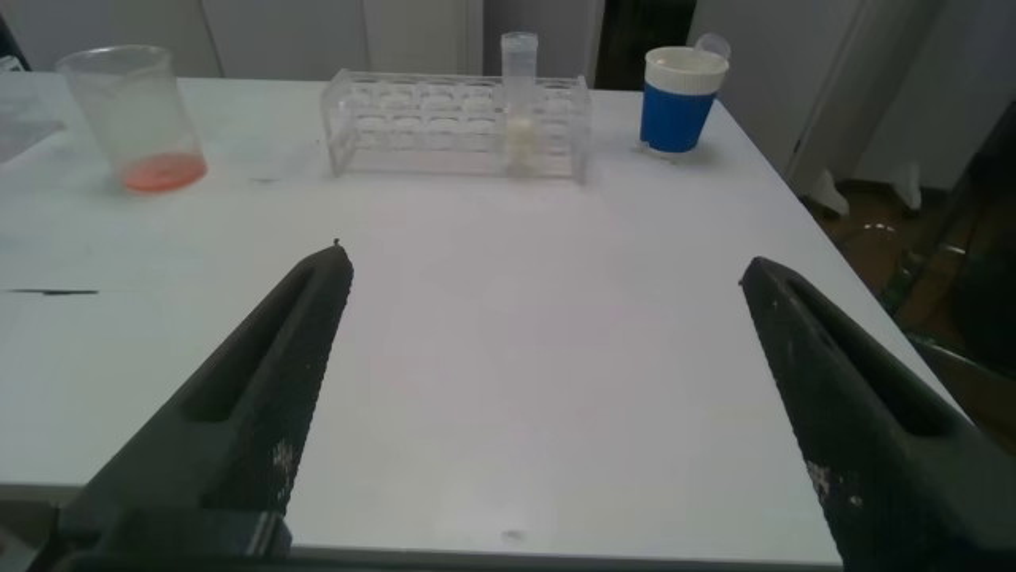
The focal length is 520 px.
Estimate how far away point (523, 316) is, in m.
0.348
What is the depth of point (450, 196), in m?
0.461
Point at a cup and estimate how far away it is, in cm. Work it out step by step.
Pixel: (121, 80)
Edges: (110, 49), (156, 191)
Size in pixels = sqrt((156 - 110)^2 + (191 - 49)^2) = 149 px
True size ≈ 12.0 cm
Depth = focal length * true size / size in pixels = 520 * 12.0 / 149 = 41.9 cm
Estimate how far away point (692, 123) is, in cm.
50.2
